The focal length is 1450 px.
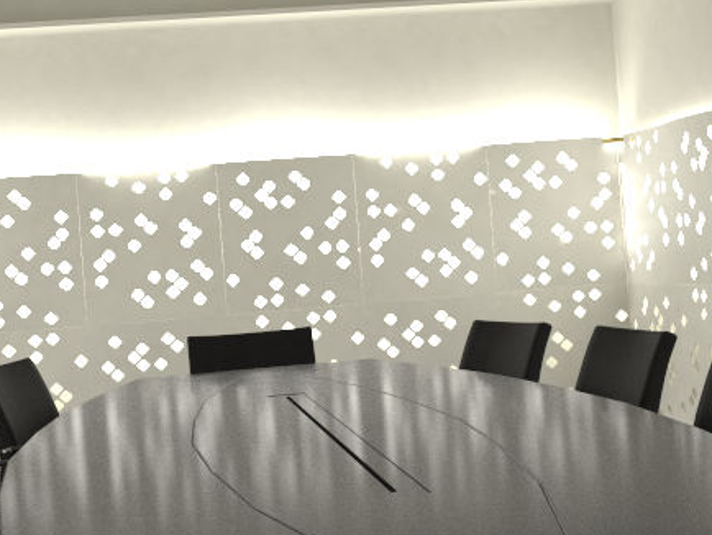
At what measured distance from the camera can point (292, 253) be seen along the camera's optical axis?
6.43 meters

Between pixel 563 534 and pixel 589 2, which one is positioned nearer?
pixel 563 534

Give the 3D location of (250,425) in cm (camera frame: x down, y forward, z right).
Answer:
(33, 301, -22)

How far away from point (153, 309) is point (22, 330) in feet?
1.84

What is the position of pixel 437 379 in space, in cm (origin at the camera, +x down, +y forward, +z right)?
(28, 370, 21)

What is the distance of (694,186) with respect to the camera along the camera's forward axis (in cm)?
564

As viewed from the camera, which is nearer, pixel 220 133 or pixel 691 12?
pixel 691 12

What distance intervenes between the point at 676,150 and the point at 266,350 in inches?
78.4

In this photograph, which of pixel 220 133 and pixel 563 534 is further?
pixel 220 133

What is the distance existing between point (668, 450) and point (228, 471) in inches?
27.8

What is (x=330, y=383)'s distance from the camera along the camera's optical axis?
3.82 metres

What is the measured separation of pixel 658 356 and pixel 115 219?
10.8 feet

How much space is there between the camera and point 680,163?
18.9 ft

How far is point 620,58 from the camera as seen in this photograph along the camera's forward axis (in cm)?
657

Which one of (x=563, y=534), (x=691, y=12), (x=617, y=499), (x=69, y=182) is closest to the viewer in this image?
(x=563, y=534)

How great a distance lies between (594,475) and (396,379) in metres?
1.69

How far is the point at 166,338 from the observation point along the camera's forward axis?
634 cm

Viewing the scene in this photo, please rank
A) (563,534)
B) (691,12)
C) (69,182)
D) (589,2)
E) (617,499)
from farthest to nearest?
(589,2) > (69,182) > (691,12) > (617,499) > (563,534)

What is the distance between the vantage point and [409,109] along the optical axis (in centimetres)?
650

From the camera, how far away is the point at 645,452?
2278mm

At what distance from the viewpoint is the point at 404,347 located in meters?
6.35

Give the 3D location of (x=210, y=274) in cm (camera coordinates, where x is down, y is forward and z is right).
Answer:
(3, 637, -64)

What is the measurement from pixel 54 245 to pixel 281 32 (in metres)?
1.36
